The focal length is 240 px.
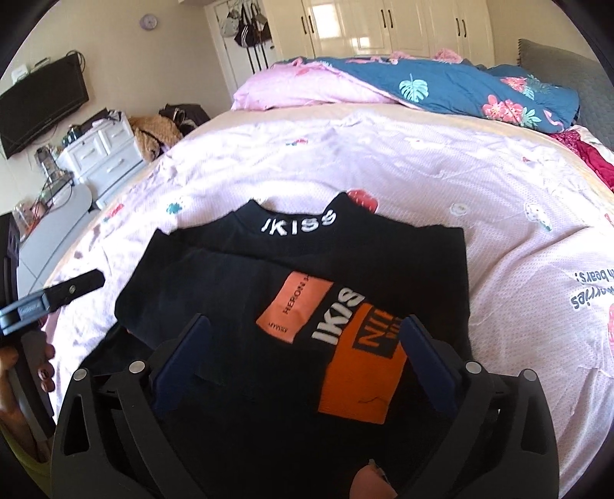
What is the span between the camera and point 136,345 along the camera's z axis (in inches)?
7.41

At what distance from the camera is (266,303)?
0.671 ft

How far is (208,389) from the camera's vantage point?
0.512ft

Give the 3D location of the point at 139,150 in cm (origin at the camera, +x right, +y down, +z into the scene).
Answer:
(-117.3, -71.7, 123.9)

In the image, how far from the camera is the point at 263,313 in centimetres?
19.9

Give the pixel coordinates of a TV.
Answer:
[42, 103]

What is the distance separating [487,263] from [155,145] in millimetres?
1841

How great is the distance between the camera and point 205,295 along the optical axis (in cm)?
22.8

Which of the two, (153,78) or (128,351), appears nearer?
(128,351)

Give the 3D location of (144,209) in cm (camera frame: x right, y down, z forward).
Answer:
(-34.3, -9.1, 41.1)

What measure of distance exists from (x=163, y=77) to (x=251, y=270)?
104.13 inches

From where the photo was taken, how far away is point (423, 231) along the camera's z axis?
0.231 m

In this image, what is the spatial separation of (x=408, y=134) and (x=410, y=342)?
0.483 m

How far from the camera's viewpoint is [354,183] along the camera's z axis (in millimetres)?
338

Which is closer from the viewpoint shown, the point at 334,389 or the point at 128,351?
the point at 334,389

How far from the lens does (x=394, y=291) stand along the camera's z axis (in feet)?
0.616

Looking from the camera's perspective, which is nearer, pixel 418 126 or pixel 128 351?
pixel 128 351

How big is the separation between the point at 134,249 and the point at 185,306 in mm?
205

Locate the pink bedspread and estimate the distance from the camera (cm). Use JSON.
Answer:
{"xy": [383, 161], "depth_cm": 37.5}
